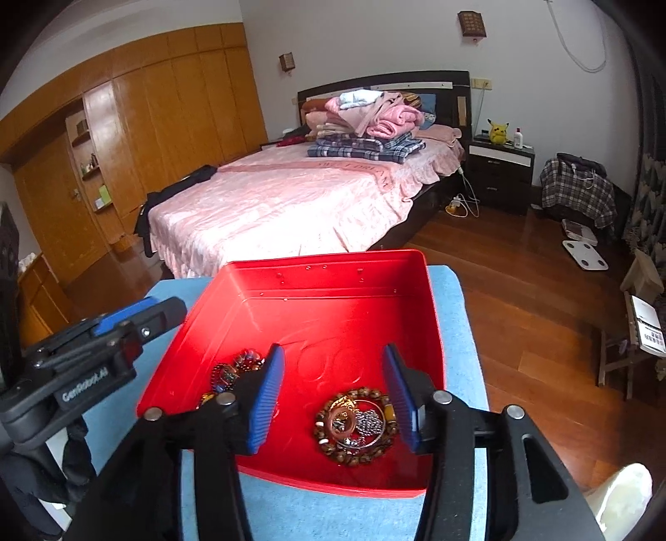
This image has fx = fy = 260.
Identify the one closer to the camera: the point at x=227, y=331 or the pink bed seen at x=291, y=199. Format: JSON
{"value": "point at x=227, y=331"}
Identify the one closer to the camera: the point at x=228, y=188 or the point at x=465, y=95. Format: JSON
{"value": "point at x=228, y=188"}
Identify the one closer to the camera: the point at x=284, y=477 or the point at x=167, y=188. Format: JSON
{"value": "point at x=284, y=477"}
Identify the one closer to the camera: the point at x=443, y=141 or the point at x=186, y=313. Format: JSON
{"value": "point at x=186, y=313"}
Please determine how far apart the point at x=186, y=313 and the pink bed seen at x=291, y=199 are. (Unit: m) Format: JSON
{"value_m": 0.733}
